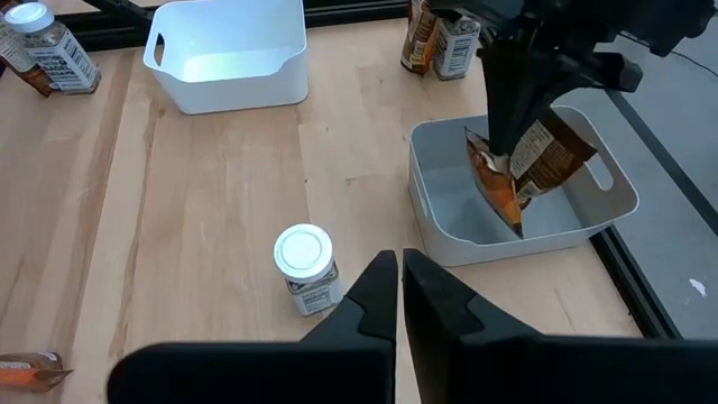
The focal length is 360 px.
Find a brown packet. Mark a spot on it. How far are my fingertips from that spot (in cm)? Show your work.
Where the fingertips would meet: at (395, 265), depth ~ 10.9 cm
Brown packet: at (420, 40), depth ~ 48.8 cm
Ahead = object depth - fingertip depth = 48.8 - 10.9 = 37.9 cm
Right of the fingertips ~ 7.0 cm
Down from the fingertips ~ -23.7 cm
Straight-line distance = sqrt(ahead**2 + right**2 + down**2) = sqrt(37.9**2 + 7.0**2 + (-23.7)**2) = 45.2 cm
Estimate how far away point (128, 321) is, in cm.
34.8
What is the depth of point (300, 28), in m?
0.490
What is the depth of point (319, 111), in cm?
49.2
